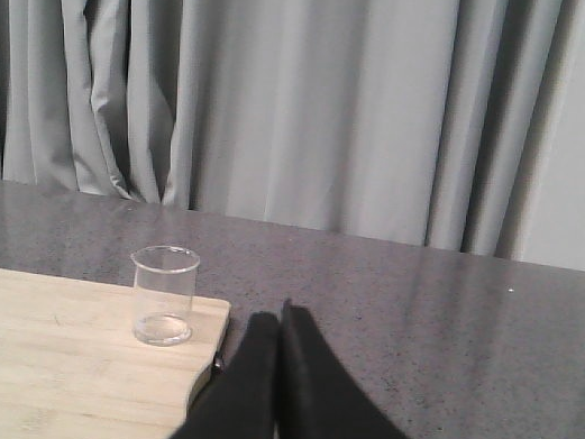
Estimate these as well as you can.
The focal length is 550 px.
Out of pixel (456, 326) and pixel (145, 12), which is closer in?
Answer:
pixel (456, 326)
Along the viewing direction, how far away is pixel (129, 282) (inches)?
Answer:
21.5 in
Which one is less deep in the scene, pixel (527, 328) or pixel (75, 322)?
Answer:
pixel (75, 322)
